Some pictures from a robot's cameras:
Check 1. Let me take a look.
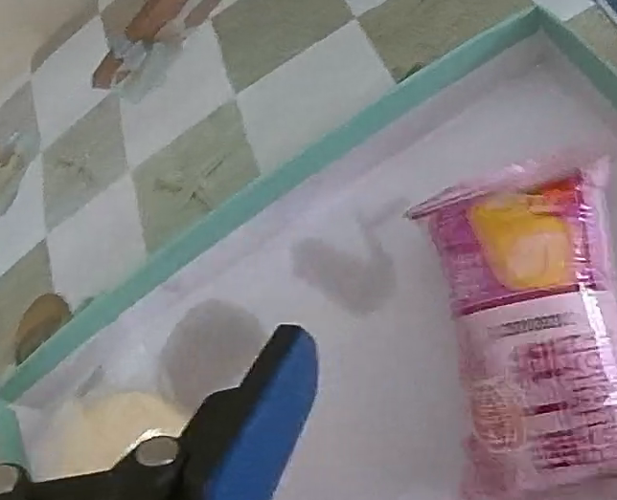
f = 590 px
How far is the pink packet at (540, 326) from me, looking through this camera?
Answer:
14.0 centimeters.
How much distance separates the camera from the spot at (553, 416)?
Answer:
13.3 centimeters.
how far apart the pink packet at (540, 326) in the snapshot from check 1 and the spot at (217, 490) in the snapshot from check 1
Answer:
9.7 centimeters.
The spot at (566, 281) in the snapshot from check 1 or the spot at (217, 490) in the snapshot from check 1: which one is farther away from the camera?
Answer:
The spot at (566, 281) in the snapshot from check 1.
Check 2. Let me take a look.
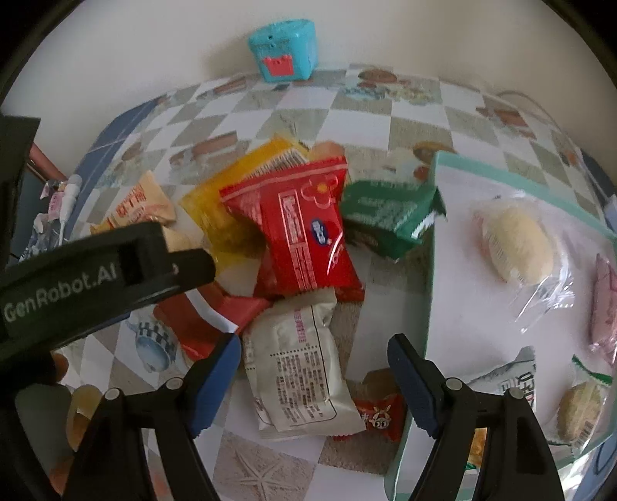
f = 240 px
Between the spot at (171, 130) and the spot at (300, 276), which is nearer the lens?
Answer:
The spot at (300, 276).
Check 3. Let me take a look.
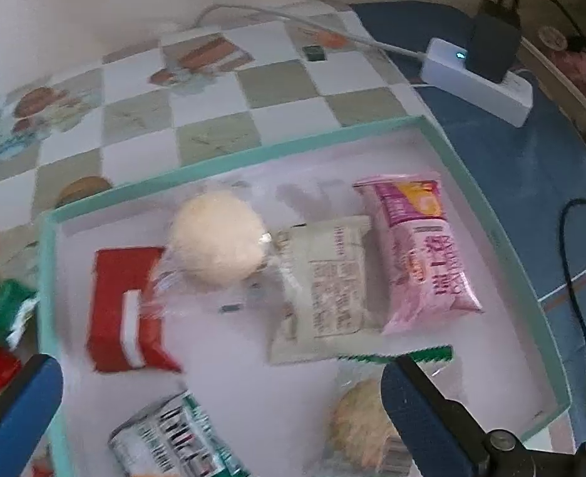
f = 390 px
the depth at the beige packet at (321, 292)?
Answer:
21.6 centimeters.
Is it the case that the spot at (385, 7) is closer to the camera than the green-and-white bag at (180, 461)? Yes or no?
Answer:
No.
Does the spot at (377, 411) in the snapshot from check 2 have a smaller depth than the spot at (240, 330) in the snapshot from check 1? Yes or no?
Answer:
Yes.
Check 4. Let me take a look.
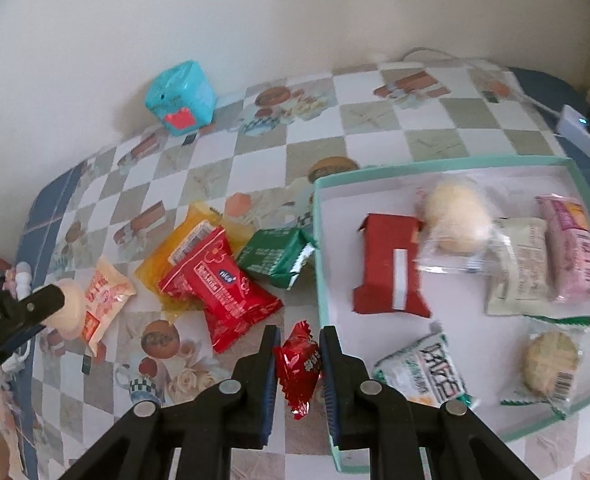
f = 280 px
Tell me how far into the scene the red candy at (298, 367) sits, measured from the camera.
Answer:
9.8 centimeters.
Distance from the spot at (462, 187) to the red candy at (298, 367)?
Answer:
18.3 centimeters.
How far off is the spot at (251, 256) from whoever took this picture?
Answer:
21.9 centimeters.
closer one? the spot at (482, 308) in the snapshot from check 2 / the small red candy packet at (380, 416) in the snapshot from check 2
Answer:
The small red candy packet at (380, 416) in the snapshot from check 2.
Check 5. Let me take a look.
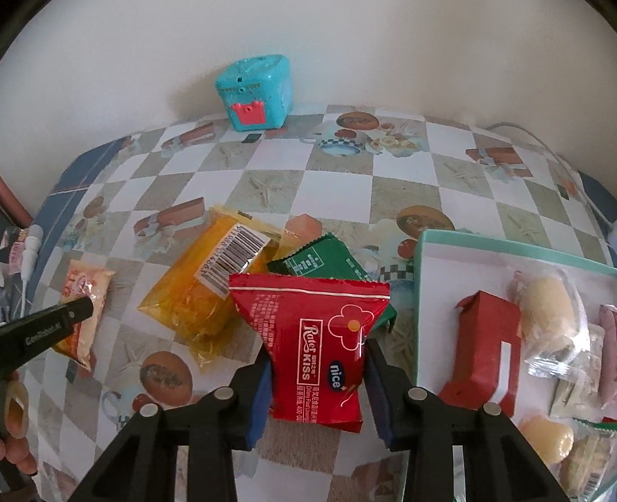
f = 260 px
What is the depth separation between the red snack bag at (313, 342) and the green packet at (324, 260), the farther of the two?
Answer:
7.0 centimeters.
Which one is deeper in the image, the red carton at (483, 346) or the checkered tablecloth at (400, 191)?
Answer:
The checkered tablecloth.
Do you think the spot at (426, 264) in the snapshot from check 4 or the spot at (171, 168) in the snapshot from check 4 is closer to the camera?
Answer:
The spot at (426, 264) in the snapshot from check 4.
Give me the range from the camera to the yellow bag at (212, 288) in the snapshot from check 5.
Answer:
14.3 centimeters.
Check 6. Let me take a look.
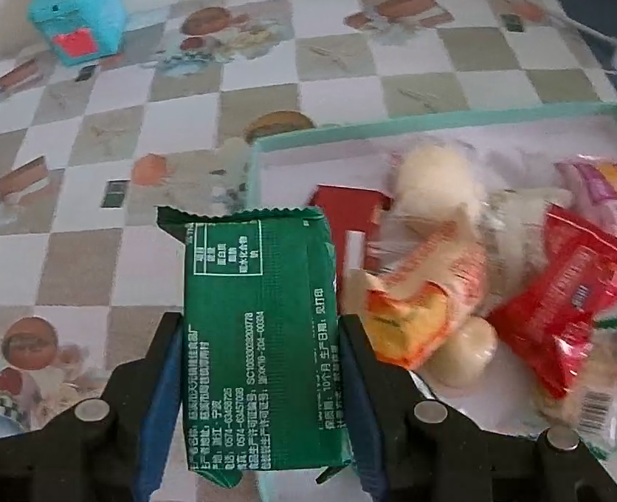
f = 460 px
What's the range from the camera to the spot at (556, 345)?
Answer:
19.7 centimeters.
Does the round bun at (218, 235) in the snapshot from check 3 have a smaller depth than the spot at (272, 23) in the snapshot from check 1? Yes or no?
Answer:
Yes.
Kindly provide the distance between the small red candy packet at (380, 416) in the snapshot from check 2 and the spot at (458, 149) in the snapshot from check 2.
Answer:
23.3 centimeters.
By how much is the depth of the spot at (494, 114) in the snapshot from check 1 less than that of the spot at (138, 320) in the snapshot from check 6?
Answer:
7.5 centimeters.
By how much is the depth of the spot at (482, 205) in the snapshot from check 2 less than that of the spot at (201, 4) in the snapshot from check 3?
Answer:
21.5 centimeters.
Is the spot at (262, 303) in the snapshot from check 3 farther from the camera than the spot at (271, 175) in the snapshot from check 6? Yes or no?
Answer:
No.
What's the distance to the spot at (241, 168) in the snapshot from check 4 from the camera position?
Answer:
31.3 centimeters.
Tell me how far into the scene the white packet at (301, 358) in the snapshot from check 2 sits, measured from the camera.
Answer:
11.8 centimeters.
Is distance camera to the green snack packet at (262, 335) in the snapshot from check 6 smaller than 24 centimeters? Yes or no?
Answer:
Yes.
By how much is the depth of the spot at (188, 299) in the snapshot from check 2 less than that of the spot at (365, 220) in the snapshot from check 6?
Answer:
13.6 centimeters.
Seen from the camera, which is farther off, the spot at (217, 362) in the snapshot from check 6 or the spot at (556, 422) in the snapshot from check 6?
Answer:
The spot at (556, 422) in the snapshot from check 6.
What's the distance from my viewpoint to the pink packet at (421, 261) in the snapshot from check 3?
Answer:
20.7 centimeters.
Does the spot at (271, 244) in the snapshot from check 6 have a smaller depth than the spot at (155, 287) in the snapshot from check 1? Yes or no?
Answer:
Yes.
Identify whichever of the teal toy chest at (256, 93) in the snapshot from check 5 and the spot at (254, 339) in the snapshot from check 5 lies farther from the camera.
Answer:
The teal toy chest at (256, 93) in the snapshot from check 5.
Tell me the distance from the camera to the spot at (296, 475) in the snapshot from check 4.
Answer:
16.1 centimeters.
